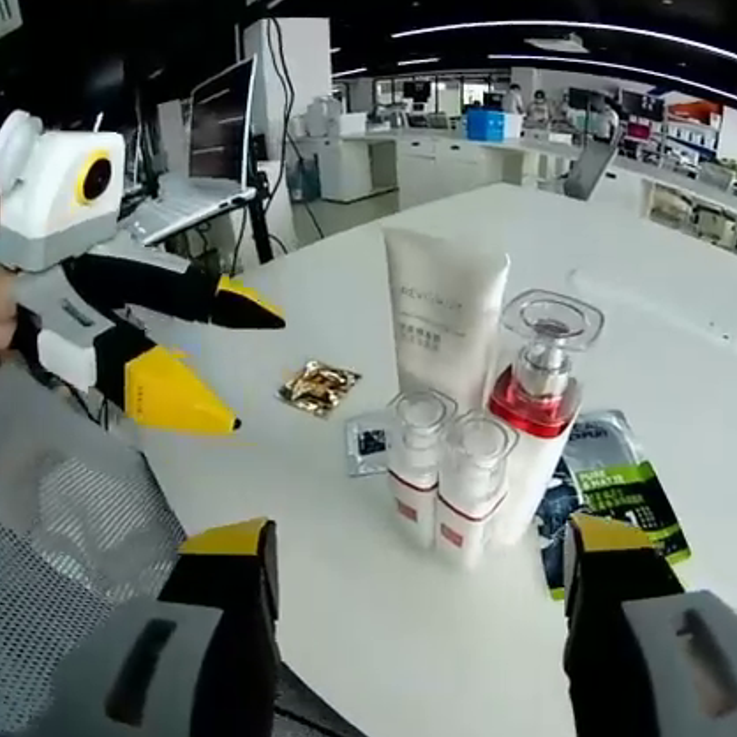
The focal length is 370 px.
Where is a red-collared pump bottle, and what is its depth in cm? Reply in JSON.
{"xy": [538, 394], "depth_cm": 14.7}
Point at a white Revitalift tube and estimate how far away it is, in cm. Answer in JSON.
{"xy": [448, 288], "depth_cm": 15.1}
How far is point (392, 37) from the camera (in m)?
3.759
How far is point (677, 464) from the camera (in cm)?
25.9
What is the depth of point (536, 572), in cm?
20.4
